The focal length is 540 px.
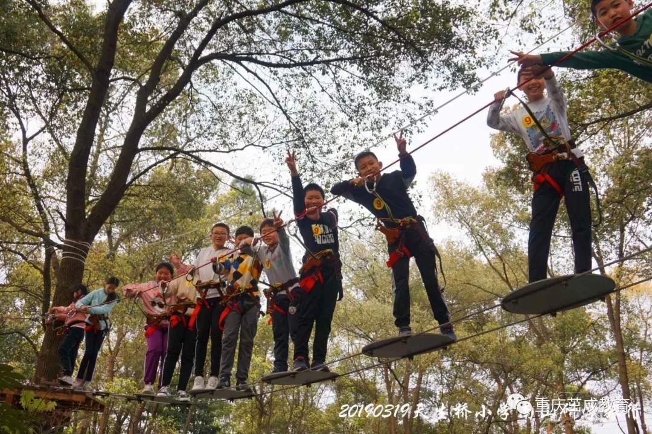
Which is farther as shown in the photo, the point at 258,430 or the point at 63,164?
the point at 258,430

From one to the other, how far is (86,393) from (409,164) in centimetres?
513

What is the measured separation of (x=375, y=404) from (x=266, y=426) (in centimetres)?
546

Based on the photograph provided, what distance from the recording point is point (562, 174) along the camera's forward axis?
12.0 ft

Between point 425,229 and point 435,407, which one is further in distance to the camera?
point 435,407

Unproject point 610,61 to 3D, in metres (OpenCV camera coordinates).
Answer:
(1.70, -0.93, 3.21)

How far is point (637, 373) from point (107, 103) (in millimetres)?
17499

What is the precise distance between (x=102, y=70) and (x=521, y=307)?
296 inches

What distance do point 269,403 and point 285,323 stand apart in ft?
55.4

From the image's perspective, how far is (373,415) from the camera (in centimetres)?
2295

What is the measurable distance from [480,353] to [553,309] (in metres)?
15.6

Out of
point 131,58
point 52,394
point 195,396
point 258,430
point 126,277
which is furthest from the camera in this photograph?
point 258,430

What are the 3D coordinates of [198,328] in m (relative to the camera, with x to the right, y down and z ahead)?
(-1.30, 1.15, 5.51)

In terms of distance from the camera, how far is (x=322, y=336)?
4.68m

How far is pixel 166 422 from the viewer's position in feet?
69.4

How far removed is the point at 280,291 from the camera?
16.5 ft

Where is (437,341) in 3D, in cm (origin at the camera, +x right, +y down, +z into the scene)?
(80, 89, 384)

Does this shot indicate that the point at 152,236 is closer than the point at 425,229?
No

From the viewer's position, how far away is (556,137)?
145 inches

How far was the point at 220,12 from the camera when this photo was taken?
10.1m

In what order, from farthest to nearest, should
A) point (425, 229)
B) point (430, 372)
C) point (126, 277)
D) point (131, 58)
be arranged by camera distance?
point (430, 372)
point (126, 277)
point (131, 58)
point (425, 229)

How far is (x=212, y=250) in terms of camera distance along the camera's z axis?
5.84 meters

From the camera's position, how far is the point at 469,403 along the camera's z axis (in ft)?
67.3
